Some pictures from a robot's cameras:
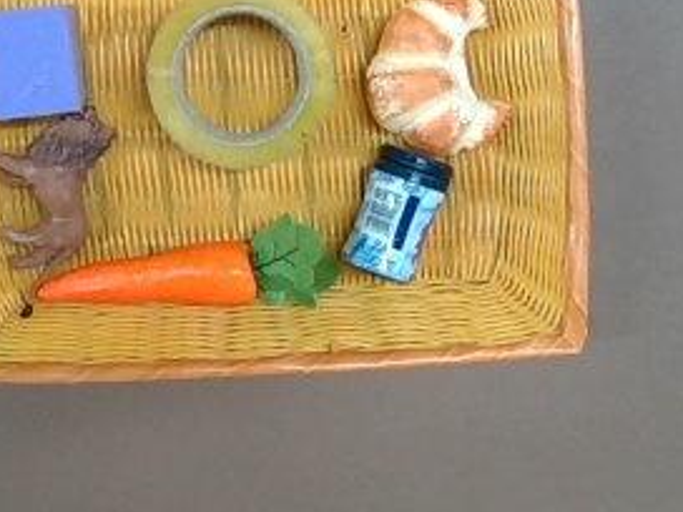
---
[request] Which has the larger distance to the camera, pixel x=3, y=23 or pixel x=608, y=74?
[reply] Pixel x=608, y=74.
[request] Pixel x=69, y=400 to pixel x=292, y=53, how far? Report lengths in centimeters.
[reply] Around 27.4 cm.
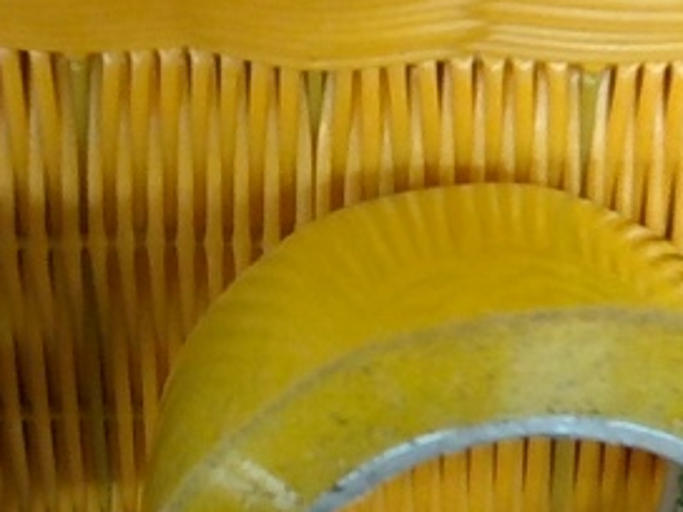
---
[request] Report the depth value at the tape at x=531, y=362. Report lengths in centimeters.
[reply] Around 11.2 cm.
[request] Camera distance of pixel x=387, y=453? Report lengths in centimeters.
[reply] Around 11.5 cm.
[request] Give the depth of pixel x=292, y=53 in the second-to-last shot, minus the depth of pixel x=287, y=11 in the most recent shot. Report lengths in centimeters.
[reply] 48.4 cm.
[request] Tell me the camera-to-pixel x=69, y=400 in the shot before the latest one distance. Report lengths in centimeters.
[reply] Around 64.6 cm.
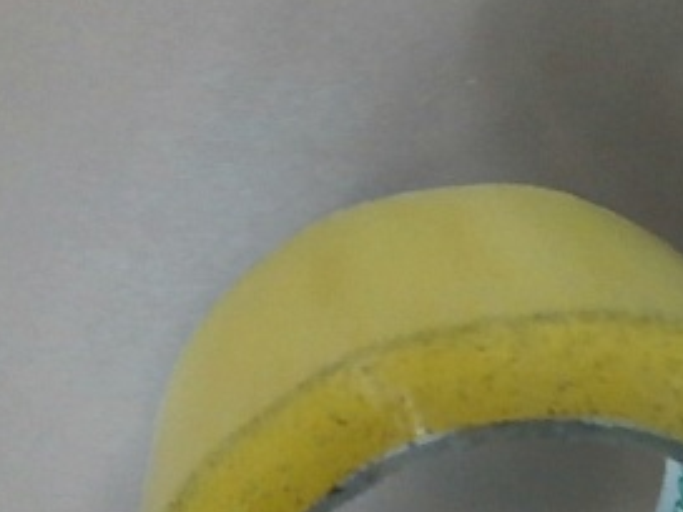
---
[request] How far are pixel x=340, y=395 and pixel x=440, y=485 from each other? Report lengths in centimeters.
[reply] Around 22.2 cm.
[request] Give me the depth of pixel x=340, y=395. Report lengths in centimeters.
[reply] Around 11.2 cm.
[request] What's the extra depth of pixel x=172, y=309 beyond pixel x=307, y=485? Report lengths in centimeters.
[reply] Around 20.1 cm.
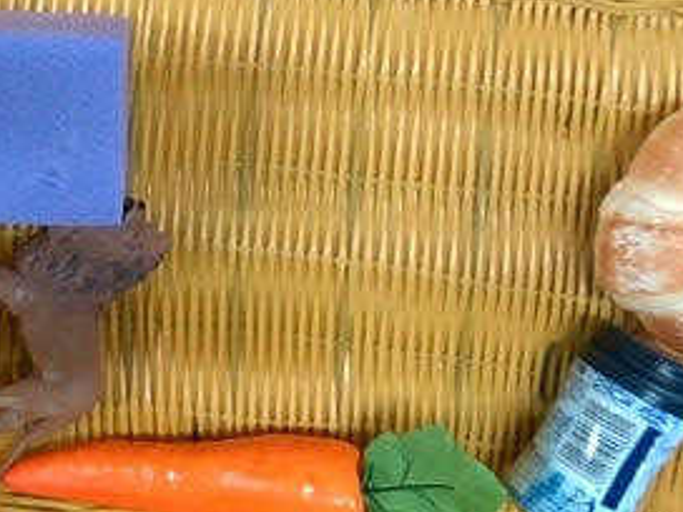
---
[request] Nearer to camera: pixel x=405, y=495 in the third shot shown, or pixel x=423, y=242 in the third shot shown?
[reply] Pixel x=423, y=242 in the third shot shown.
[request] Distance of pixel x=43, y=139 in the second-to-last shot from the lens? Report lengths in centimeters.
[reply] Around 29.8 cm.
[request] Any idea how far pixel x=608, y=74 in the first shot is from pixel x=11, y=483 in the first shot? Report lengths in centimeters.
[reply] Around 48.3 cm.
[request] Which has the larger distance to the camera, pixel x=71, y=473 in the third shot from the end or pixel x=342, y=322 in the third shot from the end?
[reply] Pixel x=71, y=473 in the third shot from the end.
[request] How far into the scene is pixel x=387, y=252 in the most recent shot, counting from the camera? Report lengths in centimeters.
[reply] Around 38.3 cm.
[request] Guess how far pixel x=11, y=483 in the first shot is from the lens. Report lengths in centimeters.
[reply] Around 65.2 cm.
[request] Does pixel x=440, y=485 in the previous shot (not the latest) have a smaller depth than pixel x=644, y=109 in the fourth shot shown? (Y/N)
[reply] Y.
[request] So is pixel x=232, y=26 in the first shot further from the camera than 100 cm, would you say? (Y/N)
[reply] N.
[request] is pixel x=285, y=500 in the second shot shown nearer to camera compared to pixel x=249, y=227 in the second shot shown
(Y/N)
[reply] Y.
